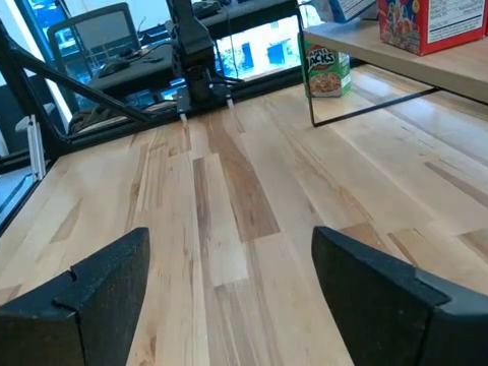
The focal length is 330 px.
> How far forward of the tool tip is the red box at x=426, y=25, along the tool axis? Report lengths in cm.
Around 16.0 centimetres to go.
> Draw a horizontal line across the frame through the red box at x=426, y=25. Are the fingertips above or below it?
In the frame, the fingertips are below the red box at x=426, y=25.
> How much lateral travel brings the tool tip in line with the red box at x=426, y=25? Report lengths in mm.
Close to 147 millimetres to the right.
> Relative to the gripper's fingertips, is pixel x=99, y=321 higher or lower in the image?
Pixel x=99, y=321 is lower in the image.
